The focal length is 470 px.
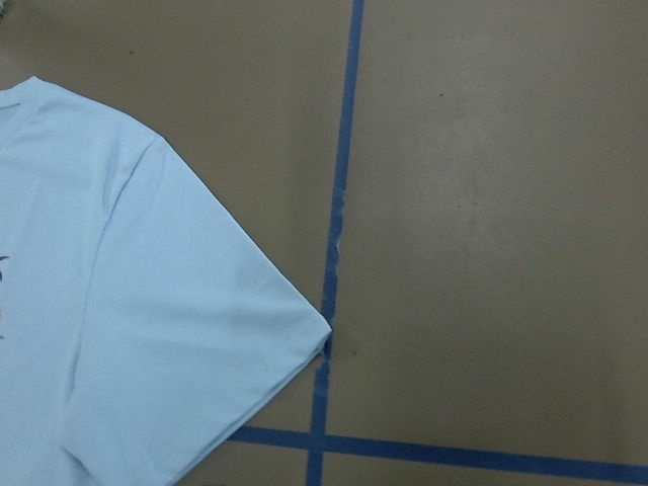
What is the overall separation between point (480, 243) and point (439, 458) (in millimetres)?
144

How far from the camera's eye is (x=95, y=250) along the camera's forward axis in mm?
380

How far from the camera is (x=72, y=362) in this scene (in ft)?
1.146

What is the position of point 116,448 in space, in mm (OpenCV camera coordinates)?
(-143, 142, 321)

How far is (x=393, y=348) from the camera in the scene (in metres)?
0.314

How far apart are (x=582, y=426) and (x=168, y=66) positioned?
0.435 meters

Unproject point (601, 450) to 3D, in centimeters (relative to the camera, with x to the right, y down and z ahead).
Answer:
(16.3, 12.3, 27.5)

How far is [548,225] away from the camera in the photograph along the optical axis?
0.326 m

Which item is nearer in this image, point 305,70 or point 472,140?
point 472,140

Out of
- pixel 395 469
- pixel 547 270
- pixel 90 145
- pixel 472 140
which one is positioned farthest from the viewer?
pixel 90 145

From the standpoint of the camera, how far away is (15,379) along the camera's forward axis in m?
0.351

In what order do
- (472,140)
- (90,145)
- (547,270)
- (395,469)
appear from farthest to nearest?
(90,145) > (472,140) > (547,270) > (395,469)

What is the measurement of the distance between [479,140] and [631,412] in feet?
0.679

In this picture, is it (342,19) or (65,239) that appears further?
(342,19)

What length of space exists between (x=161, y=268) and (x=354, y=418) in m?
0.184

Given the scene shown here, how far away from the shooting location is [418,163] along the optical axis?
35.9 centimetres

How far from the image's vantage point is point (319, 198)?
0.363 m

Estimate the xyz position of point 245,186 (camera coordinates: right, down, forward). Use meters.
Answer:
(-0.064, -0.044, 0.377)

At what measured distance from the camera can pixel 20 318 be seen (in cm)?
36.9

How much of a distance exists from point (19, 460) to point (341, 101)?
36.0 cm

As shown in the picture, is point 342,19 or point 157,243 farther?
point 342,19

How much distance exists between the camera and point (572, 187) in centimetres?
33.3

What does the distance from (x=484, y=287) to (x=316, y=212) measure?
5.25 inches
